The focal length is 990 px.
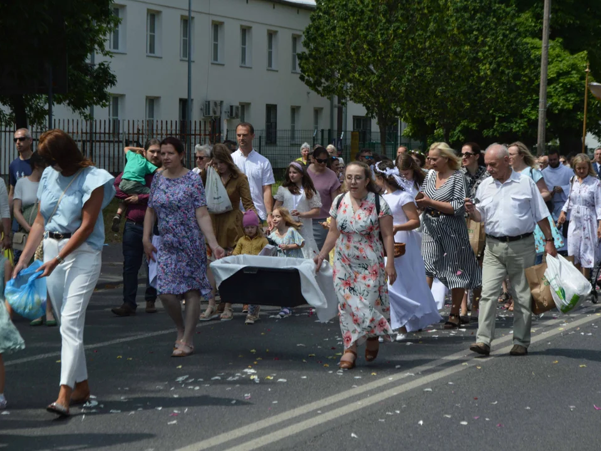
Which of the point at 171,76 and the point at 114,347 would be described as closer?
the point at 114,347

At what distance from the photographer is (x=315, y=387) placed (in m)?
7.15

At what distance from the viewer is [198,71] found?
45305 mm

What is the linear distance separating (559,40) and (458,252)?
1418 inches

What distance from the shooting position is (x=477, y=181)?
1069 centimetres

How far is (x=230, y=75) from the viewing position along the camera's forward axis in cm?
4691

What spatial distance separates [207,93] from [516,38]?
46.1ft

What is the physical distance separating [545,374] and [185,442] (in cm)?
326

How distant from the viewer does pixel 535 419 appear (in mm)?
6232

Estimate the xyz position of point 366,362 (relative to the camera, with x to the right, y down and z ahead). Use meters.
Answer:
(0.54, 1.13, 8.17)

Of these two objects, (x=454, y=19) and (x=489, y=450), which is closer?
(x=489, y=450)

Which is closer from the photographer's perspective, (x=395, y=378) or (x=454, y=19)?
(x=395, y=378)

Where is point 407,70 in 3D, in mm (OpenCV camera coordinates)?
(4144, -6016, 38474)

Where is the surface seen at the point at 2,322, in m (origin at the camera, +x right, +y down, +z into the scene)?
(-1.89, 0.62, 6.28)

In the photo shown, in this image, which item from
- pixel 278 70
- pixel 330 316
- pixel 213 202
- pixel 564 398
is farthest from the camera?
pixel 278 70

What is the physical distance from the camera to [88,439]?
5.65 metres

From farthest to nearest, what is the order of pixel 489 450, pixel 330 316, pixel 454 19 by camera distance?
pixel 454 19 > pixel 330 316 > pixel 489 450

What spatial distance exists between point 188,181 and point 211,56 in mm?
38550

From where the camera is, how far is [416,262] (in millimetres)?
9682

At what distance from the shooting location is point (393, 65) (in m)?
38.8

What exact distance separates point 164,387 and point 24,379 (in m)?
1.09

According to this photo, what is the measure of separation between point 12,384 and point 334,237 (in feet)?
9.23

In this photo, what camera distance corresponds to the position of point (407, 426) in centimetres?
604
